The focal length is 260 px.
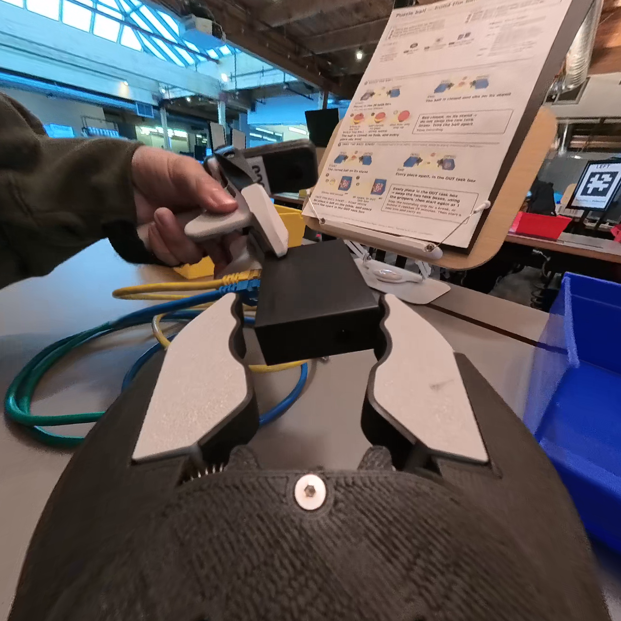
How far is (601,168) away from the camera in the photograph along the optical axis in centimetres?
173.5

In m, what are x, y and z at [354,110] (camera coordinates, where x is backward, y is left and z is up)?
(-0.485, -0.082, 0.373)

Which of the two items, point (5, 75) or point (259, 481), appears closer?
point (259, 481)

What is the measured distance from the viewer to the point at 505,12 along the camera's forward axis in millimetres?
397

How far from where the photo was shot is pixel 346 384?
0.25 metres

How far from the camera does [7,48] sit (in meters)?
4.16

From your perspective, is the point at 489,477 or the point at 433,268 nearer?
the point at 489,477

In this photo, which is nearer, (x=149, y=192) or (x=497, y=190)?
(x=149, y=192)

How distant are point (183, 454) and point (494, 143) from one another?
0.49 metres

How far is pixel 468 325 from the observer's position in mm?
396

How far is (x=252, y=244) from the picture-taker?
8.75 inches

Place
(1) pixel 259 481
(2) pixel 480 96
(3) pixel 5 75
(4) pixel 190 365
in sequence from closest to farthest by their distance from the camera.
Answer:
(1) pixel 259 481 → (4) pixel 190 365 → (2) pixel 480 96 → (3) pixel 5 75

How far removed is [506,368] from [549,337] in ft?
0.21

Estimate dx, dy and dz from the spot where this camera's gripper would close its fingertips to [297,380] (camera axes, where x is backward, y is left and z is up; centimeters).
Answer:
(-10.6, 1.2, -7.5)

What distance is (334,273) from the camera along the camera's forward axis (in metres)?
0.14

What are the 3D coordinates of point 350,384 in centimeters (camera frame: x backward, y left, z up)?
(-25.4, -3.9, -7.2)

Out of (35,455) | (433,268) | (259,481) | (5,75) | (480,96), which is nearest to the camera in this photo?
(259,481)

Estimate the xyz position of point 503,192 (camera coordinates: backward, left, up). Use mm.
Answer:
(-345, -256, 156)

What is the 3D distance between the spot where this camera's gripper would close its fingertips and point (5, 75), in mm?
7674

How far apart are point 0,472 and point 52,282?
0.31 metres

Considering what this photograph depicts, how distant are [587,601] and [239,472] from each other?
0.06 m

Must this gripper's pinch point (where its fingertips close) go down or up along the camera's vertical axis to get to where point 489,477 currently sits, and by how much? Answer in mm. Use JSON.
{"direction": "down", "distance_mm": 44}

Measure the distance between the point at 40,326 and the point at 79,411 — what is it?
15.5 centimetres

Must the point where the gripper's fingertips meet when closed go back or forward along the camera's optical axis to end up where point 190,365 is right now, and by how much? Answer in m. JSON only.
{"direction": "back", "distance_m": 0.062}

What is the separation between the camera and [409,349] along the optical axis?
0.295ft

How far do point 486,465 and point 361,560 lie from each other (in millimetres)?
36

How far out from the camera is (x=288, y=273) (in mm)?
143
